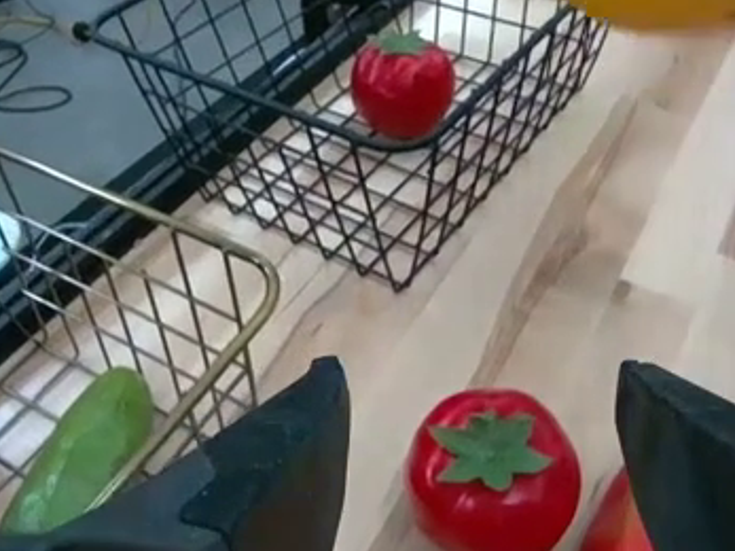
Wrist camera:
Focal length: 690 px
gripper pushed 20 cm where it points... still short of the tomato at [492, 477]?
No.
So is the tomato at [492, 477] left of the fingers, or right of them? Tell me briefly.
To grasp the tomato at [492, 477], the jaws have to slide right.
